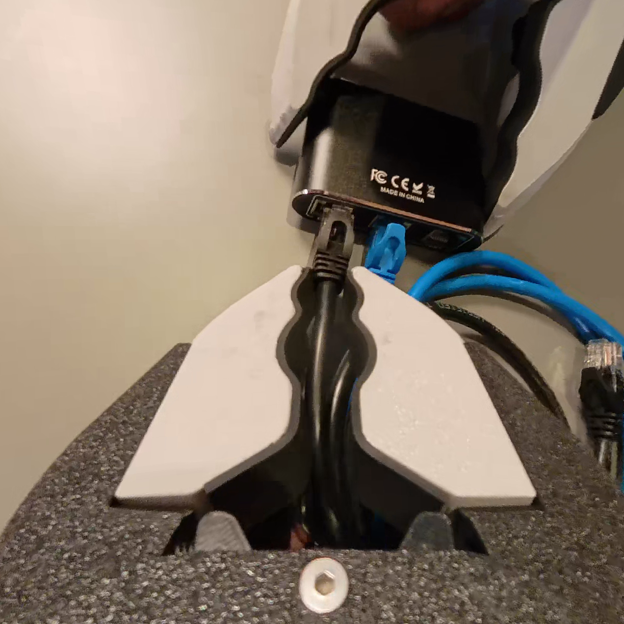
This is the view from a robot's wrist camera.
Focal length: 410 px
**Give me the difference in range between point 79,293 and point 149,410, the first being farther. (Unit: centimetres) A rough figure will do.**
6

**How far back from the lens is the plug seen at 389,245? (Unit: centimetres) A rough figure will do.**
15

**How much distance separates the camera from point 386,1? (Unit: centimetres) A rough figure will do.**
13

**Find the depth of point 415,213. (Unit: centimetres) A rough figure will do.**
15

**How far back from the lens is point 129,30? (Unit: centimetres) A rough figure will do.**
17

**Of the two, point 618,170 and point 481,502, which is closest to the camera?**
point 481,502

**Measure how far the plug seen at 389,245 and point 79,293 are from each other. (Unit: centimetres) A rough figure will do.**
11

